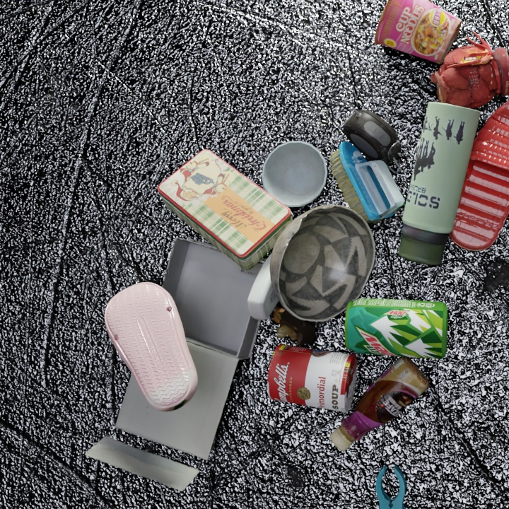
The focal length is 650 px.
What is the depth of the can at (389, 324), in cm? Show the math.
Edge pixels: (344, 324), (447, 331)
Real span ~ 15.1 cm
Span in pixels = sqrt((447 - 344)**2 + (331 - 324)**2) = 103 px
Depth = focal length * real span / span in pixels = 650 * 15.1 / 103 = 95.3 cm
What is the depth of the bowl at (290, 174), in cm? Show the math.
Edge pixels: (294, 141), (294, 207)
Real span ~ 10.6 cm
Span in pixels = 207 - 141 = 66 px
Depth = focal length * real span / span in pixels = 650 * 10.6 / 66 = 104.4 cm
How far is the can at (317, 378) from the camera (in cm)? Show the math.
Edge pixels: (268, 371), (356, 386)
Real span ~ 13.4 cm
Span in pixels = sqrt((356 - 268)**2 + (386 - 371)**2) = 89 px
Depth = focal length * real span / span in pixels = 650 * 13.4 / 89 = 97.9 cm
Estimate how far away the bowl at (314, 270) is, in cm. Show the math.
Edge pixels: (322, 205), (322, 321)
Real span ~ 17.4 cm
Span in pixels = 321 - 205 = 116 px
Depth = focal length * real span / span in pixels = 650 * 17.4 / 116 = 97.5 cm
